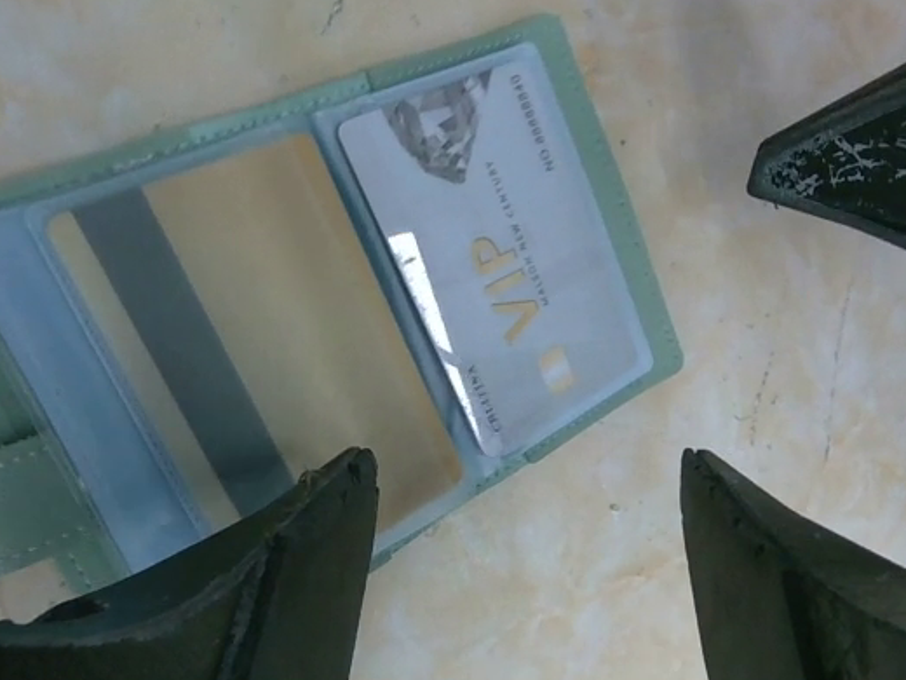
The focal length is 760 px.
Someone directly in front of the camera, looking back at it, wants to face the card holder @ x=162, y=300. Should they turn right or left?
Right

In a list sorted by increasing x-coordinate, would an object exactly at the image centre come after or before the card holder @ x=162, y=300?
After

